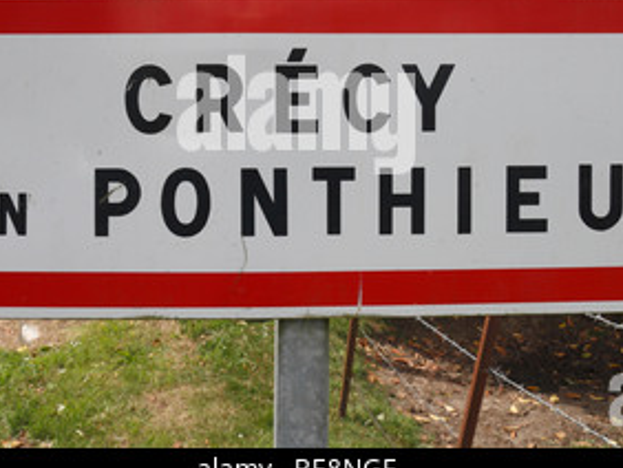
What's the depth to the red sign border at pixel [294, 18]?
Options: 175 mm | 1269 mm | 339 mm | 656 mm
1269 mm
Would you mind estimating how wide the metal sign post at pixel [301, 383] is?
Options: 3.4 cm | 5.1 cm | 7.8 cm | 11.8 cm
7.8 cm
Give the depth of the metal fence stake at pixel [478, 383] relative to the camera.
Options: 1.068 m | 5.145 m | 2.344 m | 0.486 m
2.344 m
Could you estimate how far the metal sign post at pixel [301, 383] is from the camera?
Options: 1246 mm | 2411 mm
1246 mm
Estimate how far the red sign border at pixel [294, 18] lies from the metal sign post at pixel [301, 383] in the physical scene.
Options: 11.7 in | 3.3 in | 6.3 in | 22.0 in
22.0 in
